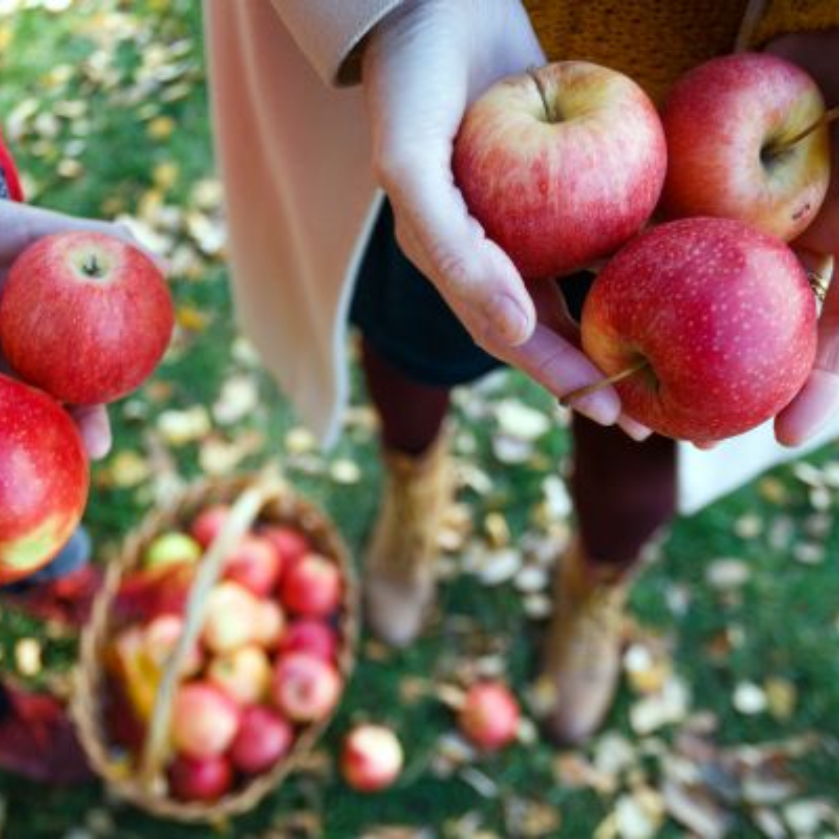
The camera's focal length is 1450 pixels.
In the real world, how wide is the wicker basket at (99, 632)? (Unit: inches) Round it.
roughly 14 inches
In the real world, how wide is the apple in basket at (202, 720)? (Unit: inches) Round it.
roughly 3 inches
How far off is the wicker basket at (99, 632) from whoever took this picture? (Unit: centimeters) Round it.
Roughly 144 centimeters from the viewpoint.
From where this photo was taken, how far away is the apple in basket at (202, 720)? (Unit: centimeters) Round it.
It's roughly 140 centimeters from the lens.
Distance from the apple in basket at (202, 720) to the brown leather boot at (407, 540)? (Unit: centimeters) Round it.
Close to 32 centimeters.
